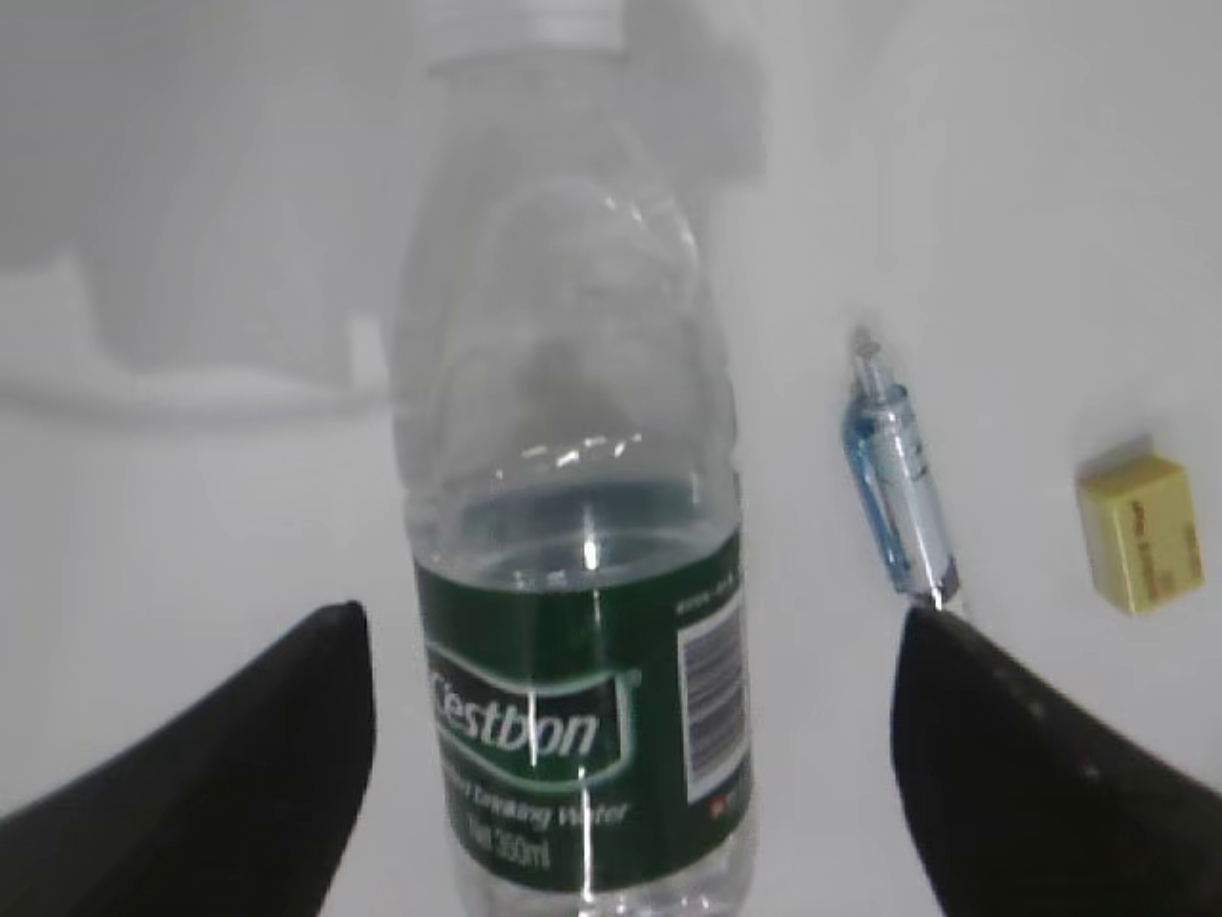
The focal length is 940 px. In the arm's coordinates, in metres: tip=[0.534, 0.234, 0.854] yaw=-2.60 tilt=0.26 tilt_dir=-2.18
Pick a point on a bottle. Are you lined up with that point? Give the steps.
Bottle: pixel (566, 400)
Going straight down, the gripper lands at: (591, 592)
Error right in the image ~ 0.006 m (measured parallel to the ground, though from here the point appears left of the landing spot)
Error up in the image ~ 0.017 m
Image right, in the arm's axes = (cos(yaw), sin(yaw)) = (cos(-2.60), sin(-2.60)) = (-0.857, -0.516)
Image up, in the arm's axes = (-sin(yaw), cos(yaw)) = (0.516, -0.857)
Move = error right * image right + error up * image up = 0.006 * (-0.857, -0.516) + 0.017 * (0.516, -0.857) = (0.004, -0.018) m
New position = tip + move = (0.534, 0.234) + (0.004, -0.018) = (0.538, 0.216) m
Distance to move = sqrt(0.004**2 + (-0.018)**2) = 0.018 m
Lined up (within 0.02 m)? 0.018 < 0.02, so yes
